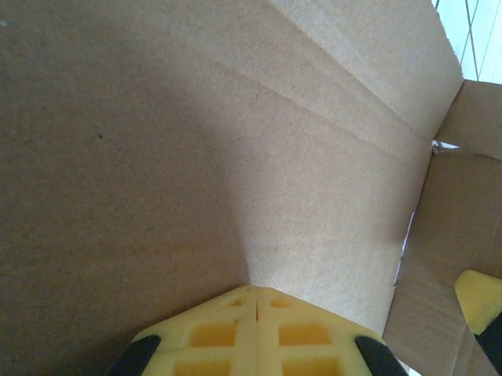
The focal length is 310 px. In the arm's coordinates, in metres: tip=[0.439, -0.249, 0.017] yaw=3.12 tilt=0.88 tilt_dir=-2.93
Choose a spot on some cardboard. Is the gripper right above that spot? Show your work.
Cardboard: at (196, 140)
Going straight down, the gripper lands at: (238, 294)
Gap right in the image ≈ -0.014 m
Gap up in the image ≈ 0.050 m
Image right, in the arm's axes = (cos(yaw), sin(yaw)) = (cos(3.12), sin(3.12)) = (-1.000, 0.022)
Image up, in the arm's axes = (-sin(yaw), cos(yaw)) = (-0.022, -1.000)
Move = gap right · image right + gap up · image up = -0.014 · (-1.000, 0.022) + 0.050 · (-0.022, -1.000) = (0.013, -0.050) m
Goal = tip + move = (0.439, -0.249) + (0.013, -0.050) = (0.452, -0.299) m
Distance to move = √(0.013² + (-0.050)²) = 0.052 m
Lined up (within 0.02 m)? 0.052 ≥ 0.02, so no
